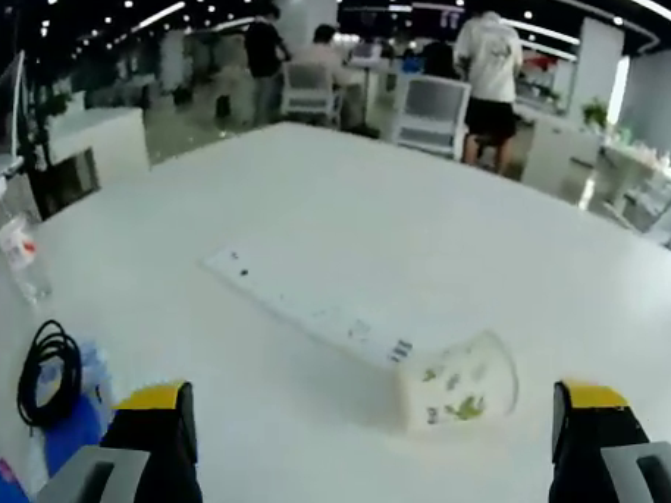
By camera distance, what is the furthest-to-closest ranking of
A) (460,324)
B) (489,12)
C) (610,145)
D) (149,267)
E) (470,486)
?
1. (610,145)
2. (489,12)
3. (149,267)
4. (460,324)
5. (470,486)

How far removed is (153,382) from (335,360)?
0.17 metres

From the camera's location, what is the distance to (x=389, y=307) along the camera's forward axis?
0.32 meters

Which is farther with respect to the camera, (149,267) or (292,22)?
(292,22)

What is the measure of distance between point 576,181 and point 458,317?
3.49m

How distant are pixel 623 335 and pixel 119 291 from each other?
25.16 inches

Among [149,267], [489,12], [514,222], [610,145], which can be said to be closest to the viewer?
[149,267]

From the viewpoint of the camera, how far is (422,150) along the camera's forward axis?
1.92 metres

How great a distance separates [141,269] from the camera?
35.1cm

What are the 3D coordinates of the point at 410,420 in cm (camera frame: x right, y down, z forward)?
(5.0, 12.0, 19.2)

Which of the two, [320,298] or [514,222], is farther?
[514,222]

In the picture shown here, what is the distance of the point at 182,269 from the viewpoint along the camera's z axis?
35.7 cm

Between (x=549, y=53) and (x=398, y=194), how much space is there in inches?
218.65

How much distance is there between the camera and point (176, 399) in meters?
0.09

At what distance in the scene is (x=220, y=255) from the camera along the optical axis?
1.246ft

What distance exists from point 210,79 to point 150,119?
1180 millimetres

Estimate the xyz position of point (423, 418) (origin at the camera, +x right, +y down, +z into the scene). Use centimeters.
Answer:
(5.9, 11.8, 18.9)

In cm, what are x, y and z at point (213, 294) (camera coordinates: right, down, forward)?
(-13.6, 4.6, 32.4)

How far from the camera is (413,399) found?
0.19 meters

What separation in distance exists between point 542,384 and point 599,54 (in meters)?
5.80

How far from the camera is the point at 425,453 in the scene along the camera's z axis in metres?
0.19

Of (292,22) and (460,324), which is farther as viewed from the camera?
(292,22)

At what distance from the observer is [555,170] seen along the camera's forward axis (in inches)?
85.39
